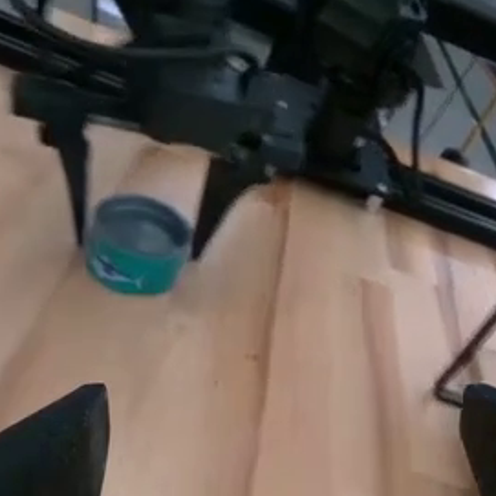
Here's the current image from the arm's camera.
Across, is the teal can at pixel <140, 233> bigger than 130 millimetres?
No

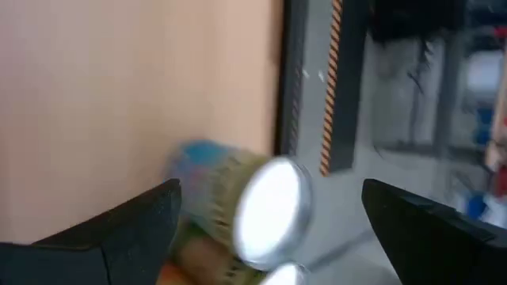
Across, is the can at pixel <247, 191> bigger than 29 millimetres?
Yes

